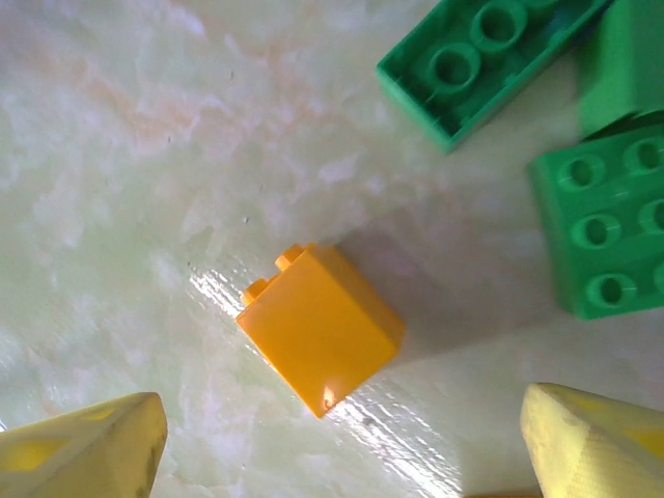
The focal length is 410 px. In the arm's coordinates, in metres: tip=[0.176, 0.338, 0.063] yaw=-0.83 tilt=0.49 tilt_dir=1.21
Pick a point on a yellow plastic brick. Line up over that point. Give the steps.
Yellow plastic brick: at (316, 321)
Going straight down, the gripper lands at: (358, 381)
Error right in the picture ≈ -0.012 m
Error up in the picture ≈ 0.016 m
Picture right, in the arm's axes = (cos(yaw), sin(yaw)) = (cos(-0.83), sin(-0.83)) = (0.675, -0.738)
Picture up, in the arm's axes = (-sin(yaw), cos(yaw)) = (0.738, 0.675)
Move = error right × picture right + error up × picture up = -0.012 × (0.675, -0.738) + 0.016 × (0.738, 0.675) = (0.004, 0.020) m
Target = tip + move = (0.176, 0.338) + (0.004, 0.020) = (0.180, 0.358) m
Distance to move = √(0.004² + 0.020²) = 0.02040 m
Already lined up (within 0.02 m)? 0.02040 ≥ 0.02, so no
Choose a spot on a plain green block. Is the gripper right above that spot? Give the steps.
Plain green block: at (598, 189)
Going straight down, the gripper lands at: (358, 381)
Error right in the picture ≈ 0.064 m
Error up in the picture ≈ 0.051 m
Picture right, in the arm's axes = (cos(yaw), sin(yaw)) = (cos(-0.83), sin(-0.83)) = (0.675, -0.738)
Picture up, in the arm's axes = (-sin(yaw), cos(yaw)) = (0.738, 0.675)
Move = error right × picture right + error up × picture up = 0.064 × (0.675, -0.738) + 0.051 × (0.738, 0.675) = (0.081, -0.013) m
Target = tip + move = (0.176, 0.338) + (0.081, -0.013) = (0.257, 0.325) m
Distance to move = √(0.081² + (-0.013)²) = 0.082 m
Lined up (within 0.02 m)? 0.082 ≥ 0.02, so no
